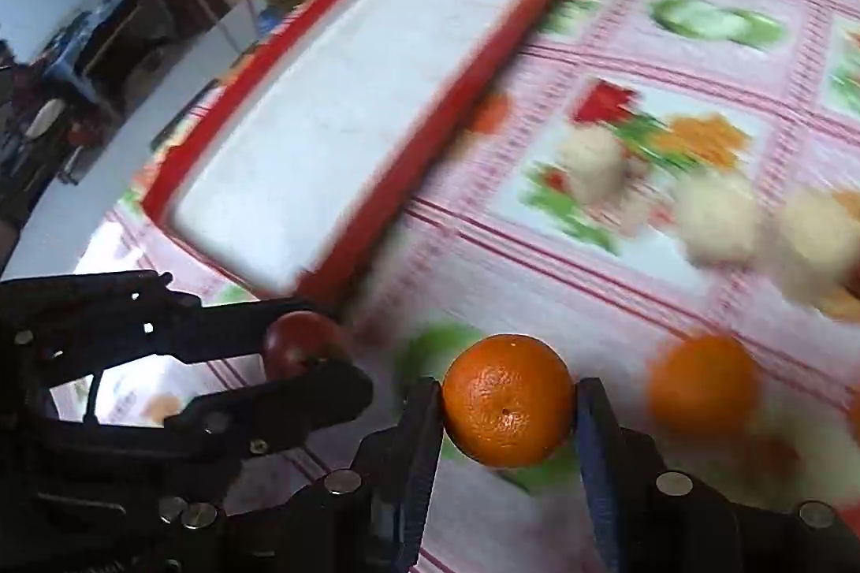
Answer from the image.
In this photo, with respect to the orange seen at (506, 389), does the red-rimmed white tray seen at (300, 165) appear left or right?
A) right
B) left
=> B
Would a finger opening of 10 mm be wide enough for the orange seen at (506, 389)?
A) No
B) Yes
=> A
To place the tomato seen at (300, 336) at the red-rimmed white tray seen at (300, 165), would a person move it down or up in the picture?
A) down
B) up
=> B
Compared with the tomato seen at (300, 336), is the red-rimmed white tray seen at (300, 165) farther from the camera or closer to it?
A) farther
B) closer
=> A
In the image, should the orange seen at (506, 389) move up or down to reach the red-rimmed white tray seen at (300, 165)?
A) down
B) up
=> B
